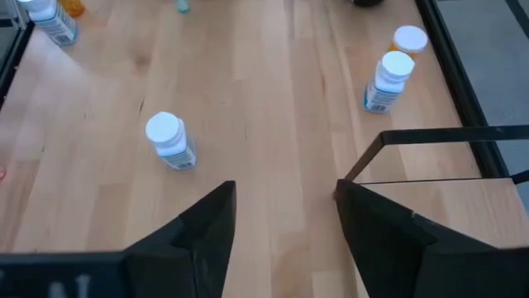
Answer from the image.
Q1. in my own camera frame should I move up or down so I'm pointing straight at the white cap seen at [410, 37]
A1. Up.

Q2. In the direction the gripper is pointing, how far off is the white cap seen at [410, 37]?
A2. 0.305m.

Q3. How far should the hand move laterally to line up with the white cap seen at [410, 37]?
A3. Right 0.192m.

